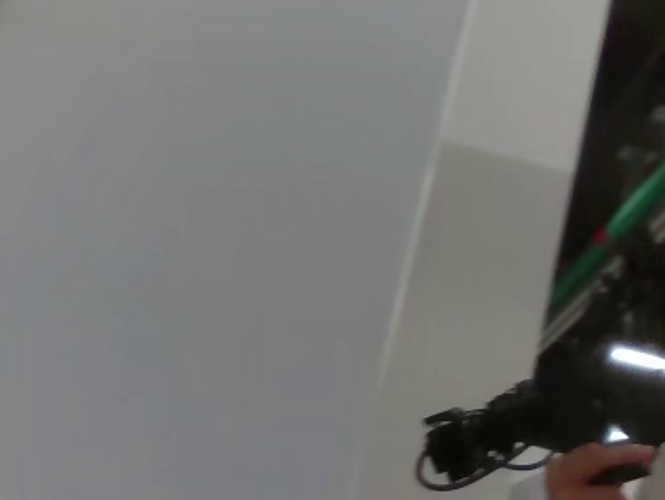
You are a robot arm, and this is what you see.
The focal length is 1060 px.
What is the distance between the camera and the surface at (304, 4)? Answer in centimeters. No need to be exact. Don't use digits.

ninety-one centimetres

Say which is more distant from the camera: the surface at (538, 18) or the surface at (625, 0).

the surface at (625, 0)

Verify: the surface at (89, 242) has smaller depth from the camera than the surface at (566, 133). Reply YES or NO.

YES

